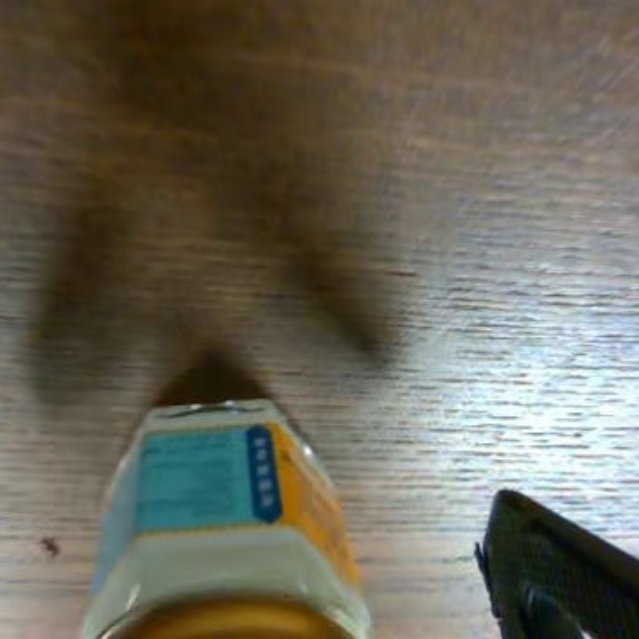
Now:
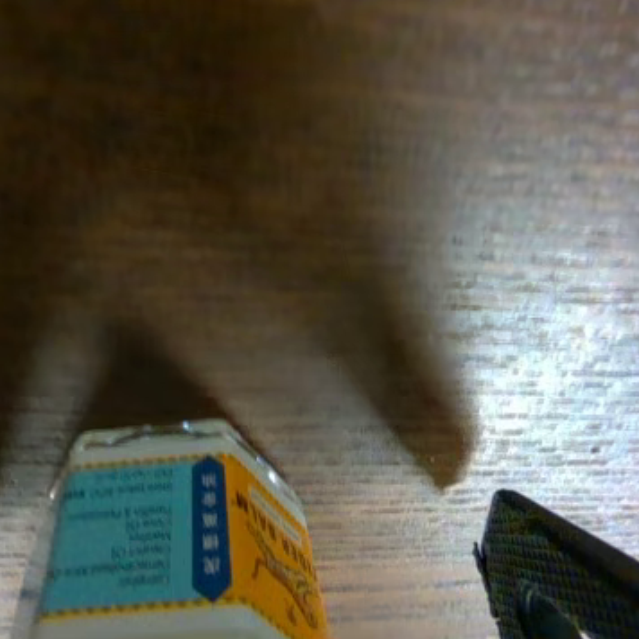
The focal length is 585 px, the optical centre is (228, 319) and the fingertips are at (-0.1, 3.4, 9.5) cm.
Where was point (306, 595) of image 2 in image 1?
[337, 539]
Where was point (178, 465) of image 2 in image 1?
[234, 431]
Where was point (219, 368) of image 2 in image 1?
[266, 355]
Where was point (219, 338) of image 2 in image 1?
[267, 328]
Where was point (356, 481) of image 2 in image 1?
[375, 458]
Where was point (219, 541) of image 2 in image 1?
[272, 483]
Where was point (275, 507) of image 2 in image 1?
[311, 472]
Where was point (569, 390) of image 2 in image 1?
[554, 381]
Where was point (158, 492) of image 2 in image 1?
[219, 450]
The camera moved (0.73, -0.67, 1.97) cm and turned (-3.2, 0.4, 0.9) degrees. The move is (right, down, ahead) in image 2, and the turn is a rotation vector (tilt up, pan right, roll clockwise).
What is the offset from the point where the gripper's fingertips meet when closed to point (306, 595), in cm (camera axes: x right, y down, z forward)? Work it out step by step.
Same point in image 1: (337, 539)
Lens distortion: small
With the camera's turn undone = (337, 539) rotated by (3.2, -0.4, -0.9) degrees = (334, 501)
Disparity in y = 501 - 595 = -94 px
Pixels from centre = 501 - 319 = 182 px
Depth = (focal length * move down - pixels from centre * move ahead) / disparity = (585 * (-0.67) - 182 * 1.97) / (-94) = (-391.95 - 358.54) / (-94) = -750.49 / (-94) = 8.0 cm
Right of the camera = (x - centre x) * depth / focal length = (306 - 228) * 8.0 / 585 = 1.1 cm
Down from the camera = (y - centre y) * depth / focal length = (595 - 319) * 8.0 / 585 = 3.8 cm
From the fingertips = (right, down, depth) - fingertips = (1.1, 3.8, 8.0) - (-0.1, 3.4, 9.5) = (1.2, 0.4, -1.5) cm
Would the fingertips close on that exact spot? yes
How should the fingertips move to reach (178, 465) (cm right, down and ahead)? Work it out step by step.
Same point in image 1: (234, 431)
Lens distortion: small
With the camera's turn undone = (234, 431) rotated by (3.2, -0.4, -0.9) degrees = (231, 397)
Disparity in y = 397 - 465 = -68 px
Pixels from centre = 397 - 319 = 78 px
Depth = (focal length * move down - pixels from centre * move ahead) / disparity = (585 * (-0.67) - 78 * 1.97) / (-68) = (-391.95 - 153.66) / (-68) = -545.61 / (-68) = 8.0 cm
Right of the camera = (x - centre x) * depth / focal length = (178 - 228) * 8.0 / 585 = -0.7 cm
Down from the camera = (y - centre y) * depth / focal length = (465 - 319) * 8.0 / 585 = 2.0 cm
From the fingertips = (right, down, depth) - fingertips = (-0.7, 2.0, 8.0) - (-0.1, 3.4, 9.5) = (-0.6, -1.4, -1.5) cm
Would the fingertips close on that exact spot? no
